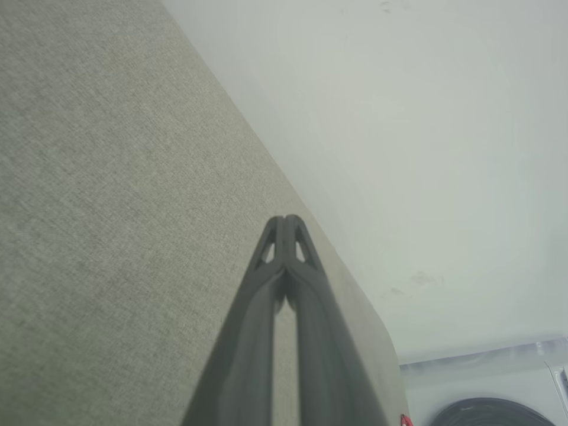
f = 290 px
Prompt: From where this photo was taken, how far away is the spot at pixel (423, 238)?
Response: roughly 77.2 cm

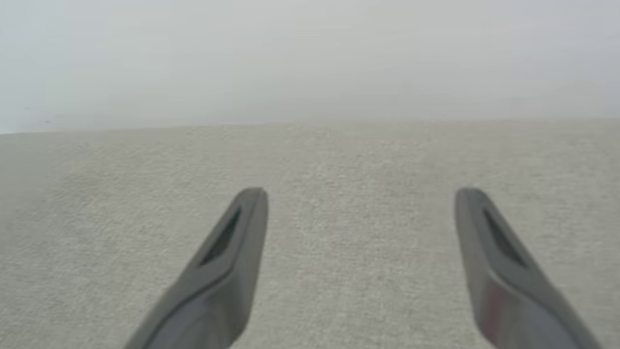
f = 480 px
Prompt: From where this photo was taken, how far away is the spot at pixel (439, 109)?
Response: roughly 59.3 cm

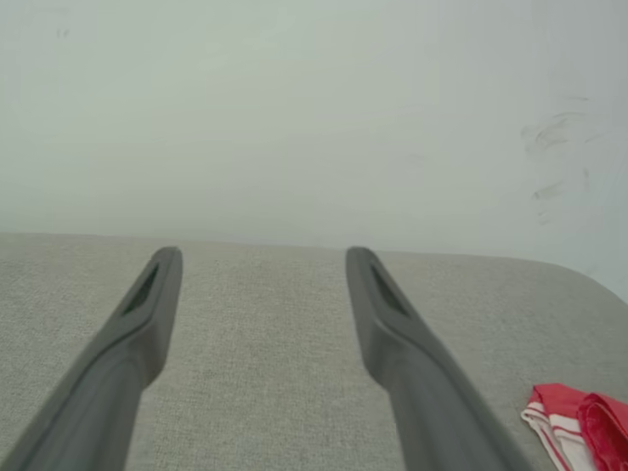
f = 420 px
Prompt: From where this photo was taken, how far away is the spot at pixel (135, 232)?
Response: roughly 73.5 cm

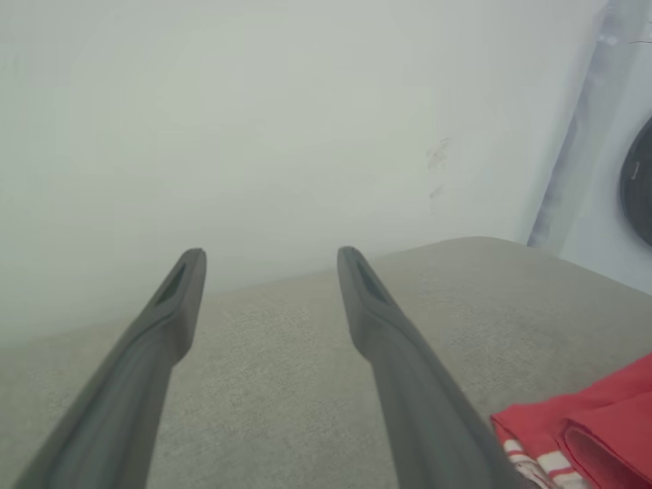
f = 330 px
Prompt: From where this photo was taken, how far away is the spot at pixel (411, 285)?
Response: roughly 43.8 cm

